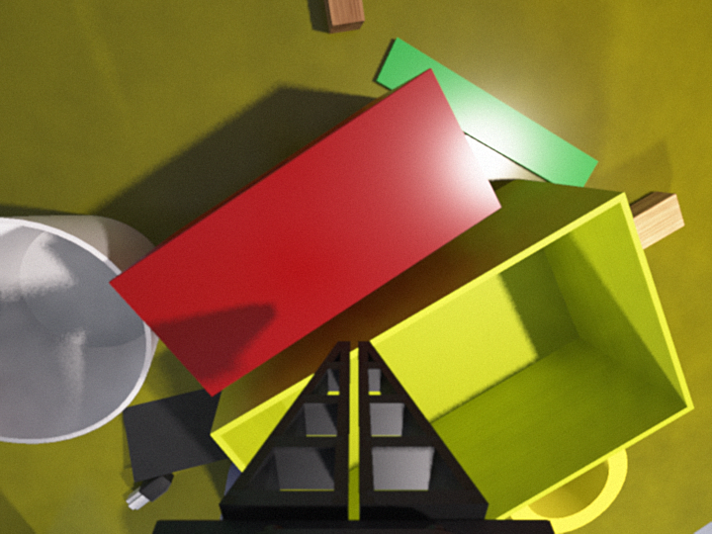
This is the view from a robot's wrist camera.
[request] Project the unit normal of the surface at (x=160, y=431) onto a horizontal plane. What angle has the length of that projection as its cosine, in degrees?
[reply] 67°
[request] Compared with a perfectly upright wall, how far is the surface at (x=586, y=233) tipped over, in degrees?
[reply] 0°
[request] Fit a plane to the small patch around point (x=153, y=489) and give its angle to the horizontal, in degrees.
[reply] 0°
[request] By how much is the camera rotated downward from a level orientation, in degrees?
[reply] 72°
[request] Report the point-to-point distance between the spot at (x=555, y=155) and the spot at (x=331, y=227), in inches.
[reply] 8.2 inches
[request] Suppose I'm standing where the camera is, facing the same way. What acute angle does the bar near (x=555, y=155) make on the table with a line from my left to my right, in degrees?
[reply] 26°
